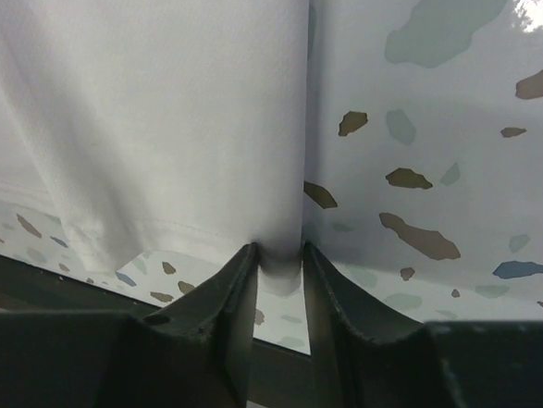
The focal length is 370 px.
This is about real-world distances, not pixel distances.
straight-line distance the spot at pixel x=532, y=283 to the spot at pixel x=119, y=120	15 cm.
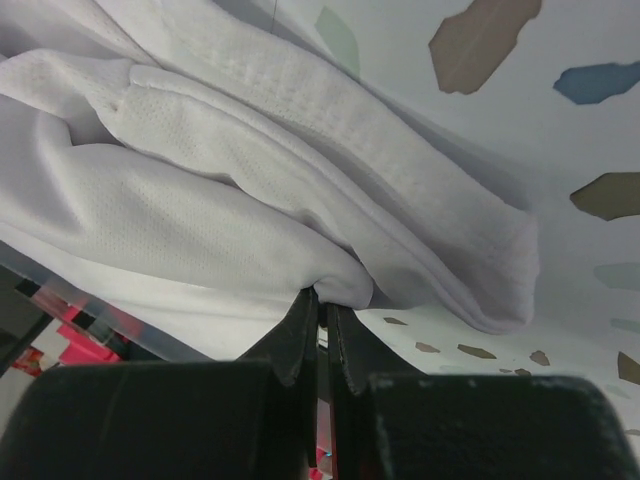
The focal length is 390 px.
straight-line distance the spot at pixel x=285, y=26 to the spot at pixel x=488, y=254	6 cm.
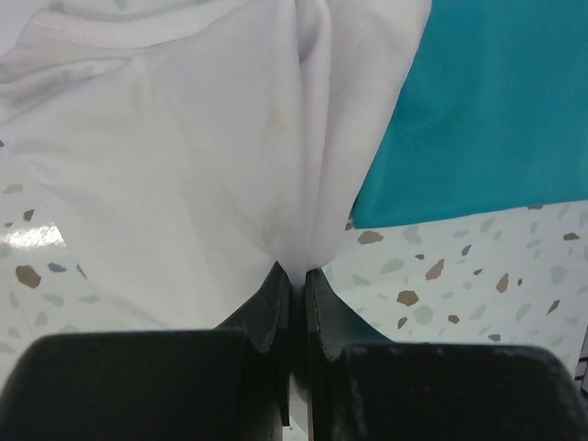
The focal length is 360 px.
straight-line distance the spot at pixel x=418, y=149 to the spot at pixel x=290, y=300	18 cm.
